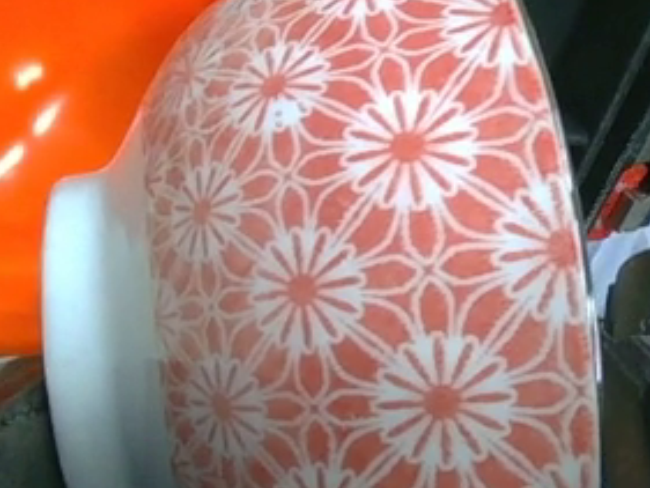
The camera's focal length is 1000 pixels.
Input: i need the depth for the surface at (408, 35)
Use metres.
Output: around 0.113 metres
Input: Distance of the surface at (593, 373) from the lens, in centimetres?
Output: around 10.2 centimetres
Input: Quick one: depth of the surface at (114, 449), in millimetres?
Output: around 125 millimetres
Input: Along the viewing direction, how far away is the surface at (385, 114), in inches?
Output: around 4.3 inches
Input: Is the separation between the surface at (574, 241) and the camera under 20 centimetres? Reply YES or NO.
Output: YES
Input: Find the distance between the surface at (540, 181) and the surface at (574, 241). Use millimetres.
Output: around 7 millimetres
